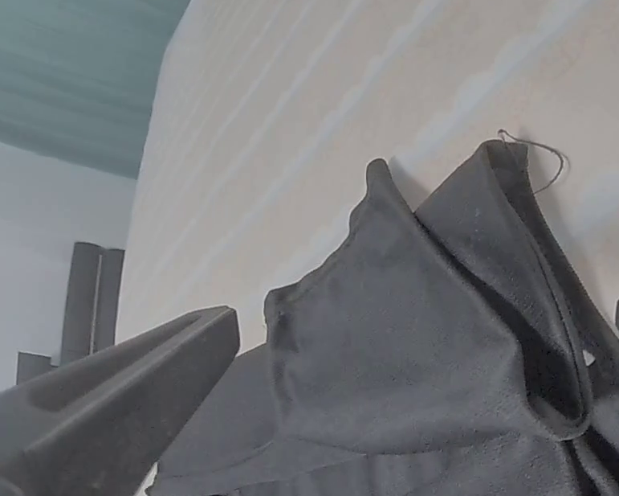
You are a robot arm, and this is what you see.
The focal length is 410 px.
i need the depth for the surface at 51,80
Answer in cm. around 189.7 cm
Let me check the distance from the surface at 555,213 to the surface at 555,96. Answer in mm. around 48 mm
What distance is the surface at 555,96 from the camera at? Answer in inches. around 5.5 in
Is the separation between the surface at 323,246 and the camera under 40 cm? yes
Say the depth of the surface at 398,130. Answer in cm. around 22.5 cm
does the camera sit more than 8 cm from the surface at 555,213 yes
